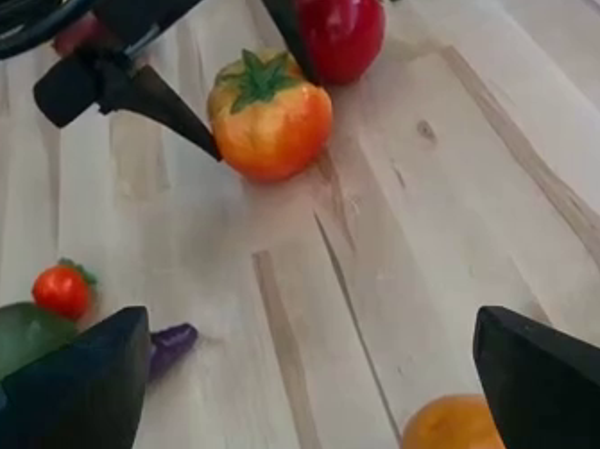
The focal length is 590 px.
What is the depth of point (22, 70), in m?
0.57
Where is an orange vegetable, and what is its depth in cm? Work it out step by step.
Location: (267, 110)
Opposite edges: (220, 71), (311, 162)
Apparent size = sqrt((311 - 220)**2 + (162 - 71)**2) = 129 px
Real size ~ 7.9 cm
Depth = focal length * real size / apparent size = 590 * 7.9 / 129 = 36.1 cm
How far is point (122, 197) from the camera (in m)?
0.41
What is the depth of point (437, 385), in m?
0.27
